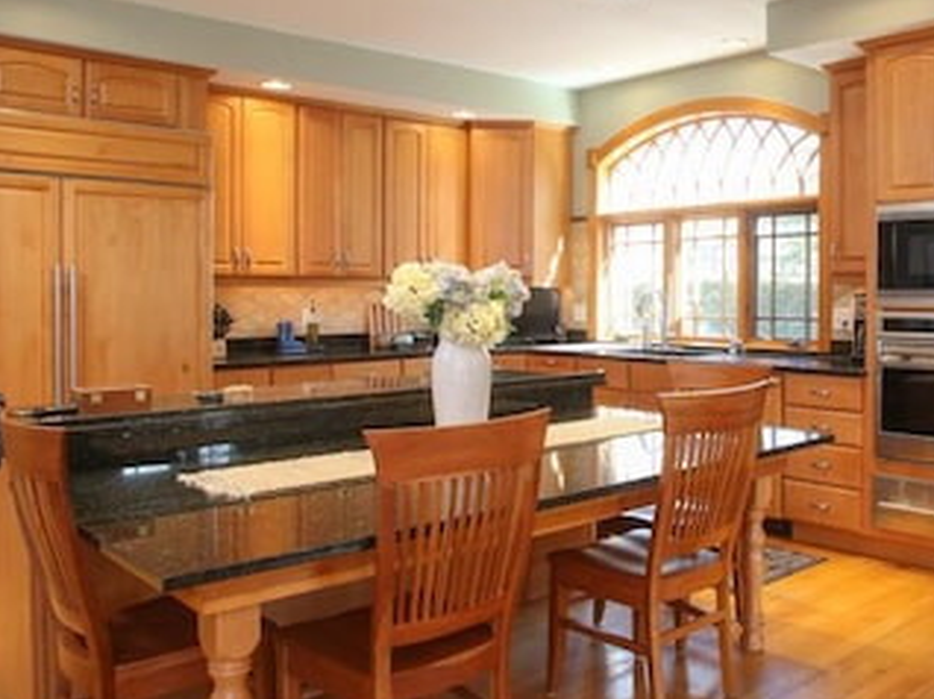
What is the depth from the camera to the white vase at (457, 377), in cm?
273.6
